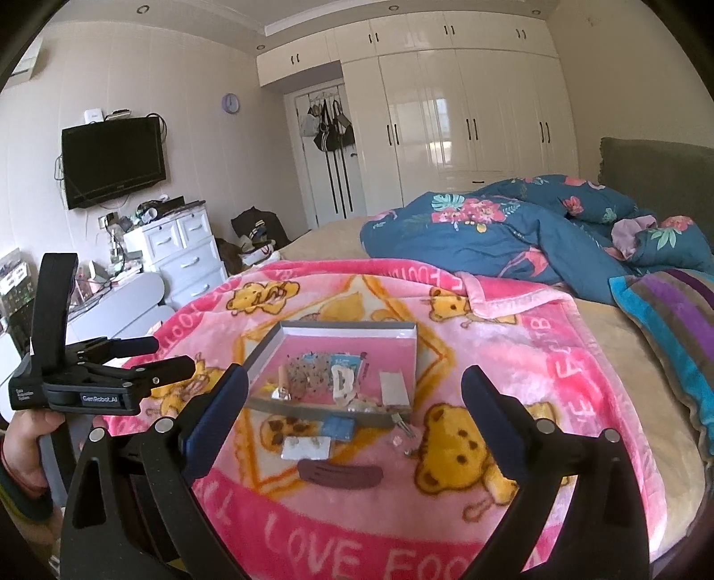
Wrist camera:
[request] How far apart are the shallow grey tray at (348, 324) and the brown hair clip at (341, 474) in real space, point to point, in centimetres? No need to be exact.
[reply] 32
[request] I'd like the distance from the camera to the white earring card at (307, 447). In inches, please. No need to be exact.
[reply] 12
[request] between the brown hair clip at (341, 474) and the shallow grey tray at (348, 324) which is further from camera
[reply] shallow grey tray
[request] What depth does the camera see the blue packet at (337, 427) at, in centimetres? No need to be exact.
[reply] 34
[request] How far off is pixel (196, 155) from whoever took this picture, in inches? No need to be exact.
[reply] 69
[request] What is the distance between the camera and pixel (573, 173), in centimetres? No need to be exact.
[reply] 195
